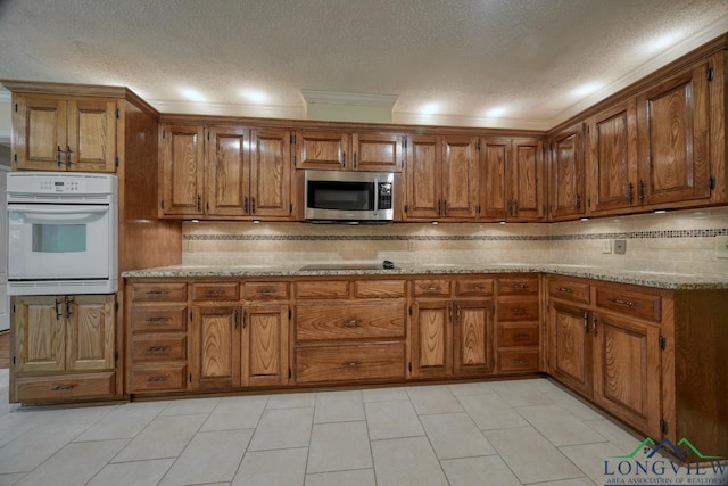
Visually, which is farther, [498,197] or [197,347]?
[498,197]

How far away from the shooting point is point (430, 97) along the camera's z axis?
2.88 meters

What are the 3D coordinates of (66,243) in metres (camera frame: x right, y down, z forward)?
(-2.09, 0.00, 2.05)

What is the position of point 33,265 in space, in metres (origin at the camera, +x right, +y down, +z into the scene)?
(-2.27, 0.16, 2.01)

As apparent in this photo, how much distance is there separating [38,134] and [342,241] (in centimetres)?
242

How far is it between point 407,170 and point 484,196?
0.80 metres

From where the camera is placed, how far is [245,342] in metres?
2.24

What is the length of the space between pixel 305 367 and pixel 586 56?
127 inches

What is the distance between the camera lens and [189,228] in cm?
290

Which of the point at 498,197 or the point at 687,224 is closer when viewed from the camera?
the point at 687,224

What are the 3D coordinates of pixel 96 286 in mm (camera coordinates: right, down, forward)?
(-1881, 303, 2053)

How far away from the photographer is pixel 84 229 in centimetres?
207

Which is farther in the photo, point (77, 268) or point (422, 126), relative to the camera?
point (422, 126)

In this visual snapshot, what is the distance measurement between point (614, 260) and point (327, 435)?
272 centimetres

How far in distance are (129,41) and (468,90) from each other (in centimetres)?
274

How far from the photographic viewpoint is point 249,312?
2.25 meters

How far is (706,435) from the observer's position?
1544mm

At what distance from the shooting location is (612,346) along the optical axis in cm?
189

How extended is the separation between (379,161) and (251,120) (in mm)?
1189

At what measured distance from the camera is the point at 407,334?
2.40 meters

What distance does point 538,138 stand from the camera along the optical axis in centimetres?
290
